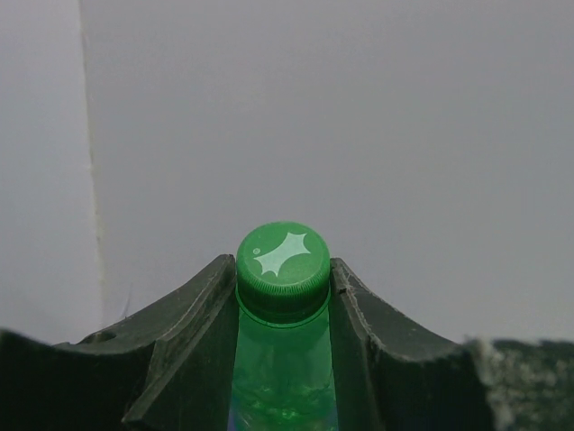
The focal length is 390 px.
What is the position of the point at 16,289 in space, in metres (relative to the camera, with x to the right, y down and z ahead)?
(-0.213, 0.059, 0.309)

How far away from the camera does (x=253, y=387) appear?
0.141 metres

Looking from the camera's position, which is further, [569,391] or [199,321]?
[199,321]

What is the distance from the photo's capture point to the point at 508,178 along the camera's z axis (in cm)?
28.4

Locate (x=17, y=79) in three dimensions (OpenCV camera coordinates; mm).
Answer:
(-183, -92, 267)

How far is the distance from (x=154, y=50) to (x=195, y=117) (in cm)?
5.8

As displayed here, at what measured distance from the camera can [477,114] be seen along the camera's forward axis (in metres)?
0.271

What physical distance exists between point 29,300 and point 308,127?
0.889ft

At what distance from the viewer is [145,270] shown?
15.55 inches

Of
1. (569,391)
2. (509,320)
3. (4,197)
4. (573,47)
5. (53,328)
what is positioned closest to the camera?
(569,391)

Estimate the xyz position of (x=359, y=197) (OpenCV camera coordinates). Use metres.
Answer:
(0.059, -0.015, 0.318)

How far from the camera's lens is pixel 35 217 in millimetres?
310

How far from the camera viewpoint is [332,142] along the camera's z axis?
0.304m

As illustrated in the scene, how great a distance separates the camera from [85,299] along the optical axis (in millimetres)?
399

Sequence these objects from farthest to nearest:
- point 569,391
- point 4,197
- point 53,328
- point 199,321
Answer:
point 53,328
point 4,197
point 199,321
point 569,391

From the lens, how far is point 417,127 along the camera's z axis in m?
0.284

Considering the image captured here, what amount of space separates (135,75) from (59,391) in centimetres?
31.8

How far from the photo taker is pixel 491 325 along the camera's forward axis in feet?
1.100

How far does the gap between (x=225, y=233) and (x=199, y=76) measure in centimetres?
13.7

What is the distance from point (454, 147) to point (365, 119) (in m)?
0.069

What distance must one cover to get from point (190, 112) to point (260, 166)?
71 millimetres

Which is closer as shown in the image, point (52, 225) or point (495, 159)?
point (495, 159)

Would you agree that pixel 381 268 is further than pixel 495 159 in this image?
Yes
